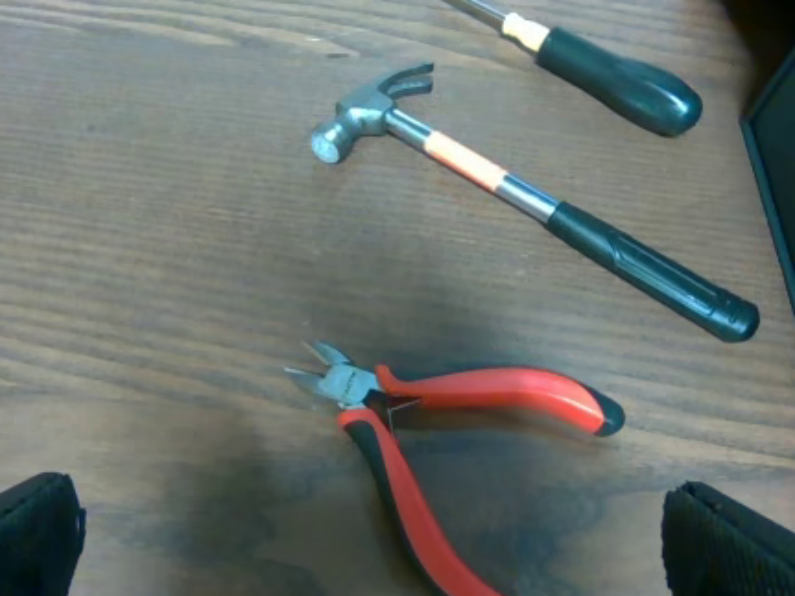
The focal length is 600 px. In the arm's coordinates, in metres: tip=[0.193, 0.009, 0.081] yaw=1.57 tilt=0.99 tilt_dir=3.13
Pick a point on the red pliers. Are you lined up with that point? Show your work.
Red pliers: at (367, 392)
Going straight down, the gripper lands at: (364, 576)
Offset right in the picture: about 0.000 m
Offset up in the picture: about 0.053 m
Picture right, in the arm's axes = (cos(yaw), sin(yaw)) = (cos(1.57), sin(1.57)) = (0.001, 1.000)
Picture up, in the arm's axes = (-sin(yaw), cos(yaw)) = (-1.000, 0.001)
Move = offset right * picture right + offset up * picture up = 0.000 * (0.001, 1.000) + 0.053 * (-1.000, 0.001) = (-0.053, 0.000) m
Target = tip + move = (0.193, 0.009) + (-0.053, 0.000) = (0.140, 0.009) m
Distance to move = sqrt((-0.053)^2 + 0.000^2) = 0.053 m
Lined up (within 0.02 m)? 0.053 >= 0.02, so no
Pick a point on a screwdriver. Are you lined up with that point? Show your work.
Screwdriver: at (642, 93)
Going straight down, the gripper lands at: (364, 576)
Offset right in the picture: about 0.116 m
Offset up in the picture: about 0.190 m
Picture right, in the arm's axes = (cos(yaw), sin(yaw)) = (cos(1.57), sin(1.57)) = (0.001, 1.000)
Picture up, in the arm's axes = (-sin(yaw), cos(yaw)) = (-1.000, 0.001)
Move = offset right * picture right + offset up * picture up = 0.116 * (0.001, 1.000) + 0.190 * (-1.000, 0.001) = (-0.190, 0.116) m
Target = tip + move = (0.193, 0.009) + (-0.190, 0.116) = (0.003, 0.125) m
Distance to move = sqrt((-0.190)^2 + 0.116^2) = 0.223 m
Lined up (within 0.02 m)? 0.223 >= 0.02, so no
